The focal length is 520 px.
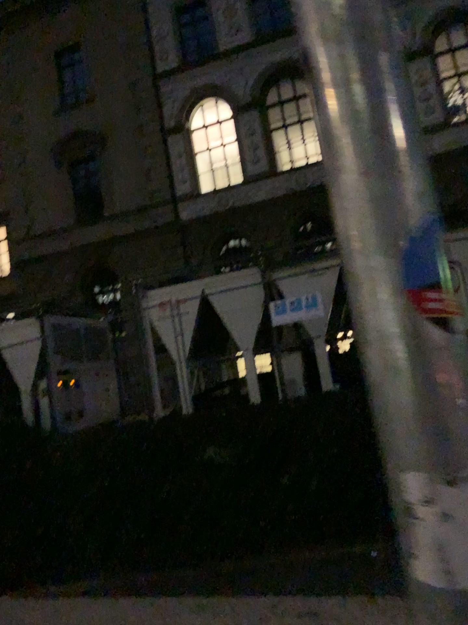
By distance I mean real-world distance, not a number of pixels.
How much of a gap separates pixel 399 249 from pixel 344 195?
59 mm

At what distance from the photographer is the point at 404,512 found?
14.1 inches

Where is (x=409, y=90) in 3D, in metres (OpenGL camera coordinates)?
(0.13, 0.16, -0.38)

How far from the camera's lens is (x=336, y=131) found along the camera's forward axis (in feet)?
1.26

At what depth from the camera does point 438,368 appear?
1.13 ft

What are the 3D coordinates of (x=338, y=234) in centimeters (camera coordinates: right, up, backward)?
(8, 5, -40)

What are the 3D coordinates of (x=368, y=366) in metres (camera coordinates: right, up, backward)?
(0.10, -0.04, -0.38)

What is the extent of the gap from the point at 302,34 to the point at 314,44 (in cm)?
4

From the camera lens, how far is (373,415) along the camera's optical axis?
0.39 m

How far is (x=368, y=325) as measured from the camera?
0.38 metres

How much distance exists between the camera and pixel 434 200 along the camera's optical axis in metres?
0.37

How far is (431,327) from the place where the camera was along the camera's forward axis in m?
0.35

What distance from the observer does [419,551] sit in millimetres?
352

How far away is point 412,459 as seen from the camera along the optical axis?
35cm
